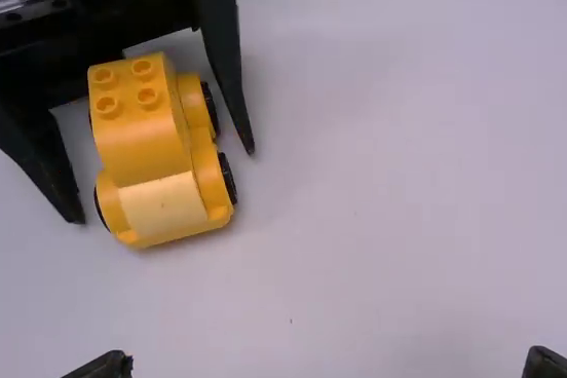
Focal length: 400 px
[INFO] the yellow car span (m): 0.080
